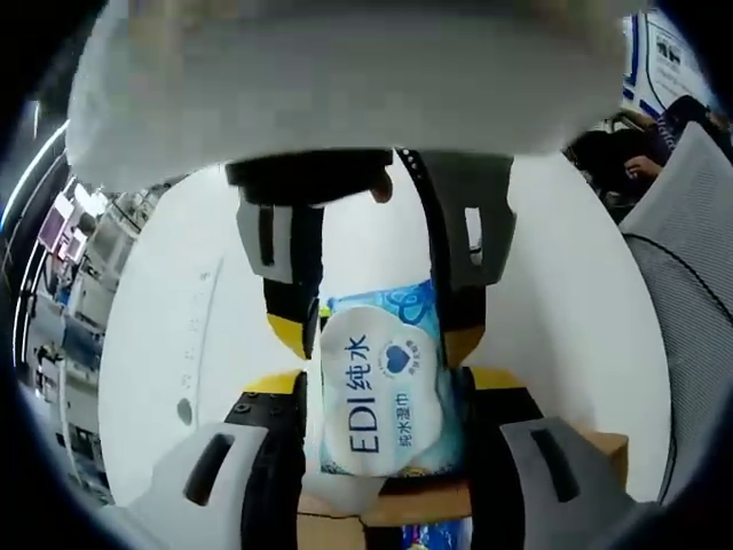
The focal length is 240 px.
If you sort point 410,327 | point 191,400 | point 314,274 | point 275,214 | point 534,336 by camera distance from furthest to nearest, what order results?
point 191,400 > point 534,336 > point 410,327 > point 314,274 > point 275,214

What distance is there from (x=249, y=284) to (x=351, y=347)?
7.94 inches

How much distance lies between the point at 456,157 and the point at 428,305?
108 millimetres

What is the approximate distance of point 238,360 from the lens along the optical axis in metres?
0.227

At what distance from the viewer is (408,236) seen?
0.258m

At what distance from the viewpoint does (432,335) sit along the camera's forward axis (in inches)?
5.48

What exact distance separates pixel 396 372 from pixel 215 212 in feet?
1.514

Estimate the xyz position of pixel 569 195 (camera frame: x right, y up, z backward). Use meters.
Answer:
(0.253, 0.093, -0.235)

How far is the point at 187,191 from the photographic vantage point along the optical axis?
1.768 ft

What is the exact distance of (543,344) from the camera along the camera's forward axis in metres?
0.168

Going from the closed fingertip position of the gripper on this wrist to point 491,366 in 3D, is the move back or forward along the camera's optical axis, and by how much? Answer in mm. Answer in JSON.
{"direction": "forward", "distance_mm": 49}

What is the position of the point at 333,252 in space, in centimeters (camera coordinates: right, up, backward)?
(-4.8, 1.5, -27.1)

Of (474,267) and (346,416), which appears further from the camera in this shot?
(346,416)

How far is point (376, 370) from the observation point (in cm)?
13.2

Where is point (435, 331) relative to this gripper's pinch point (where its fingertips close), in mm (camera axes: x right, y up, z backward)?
(38, 11, -17)

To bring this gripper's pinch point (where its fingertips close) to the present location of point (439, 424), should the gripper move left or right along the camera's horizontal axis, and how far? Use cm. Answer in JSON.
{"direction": "right", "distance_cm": 3.7}

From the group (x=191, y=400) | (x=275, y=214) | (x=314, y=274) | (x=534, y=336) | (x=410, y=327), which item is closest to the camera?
(x=275, y=214)

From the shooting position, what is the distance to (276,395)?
77mm

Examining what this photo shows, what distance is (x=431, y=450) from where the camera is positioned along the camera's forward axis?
10.6cm

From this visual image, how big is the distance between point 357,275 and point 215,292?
0.700 feet

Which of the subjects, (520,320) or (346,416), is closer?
(346,416)

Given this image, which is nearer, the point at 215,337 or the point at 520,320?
the point at 520,320

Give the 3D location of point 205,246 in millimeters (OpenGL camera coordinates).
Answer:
(-302, 34, -351)

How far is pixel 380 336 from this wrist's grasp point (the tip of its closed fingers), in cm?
2.0

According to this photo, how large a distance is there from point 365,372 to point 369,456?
0.053 meters

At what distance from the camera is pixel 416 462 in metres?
0.105

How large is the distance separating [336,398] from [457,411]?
7.4cm
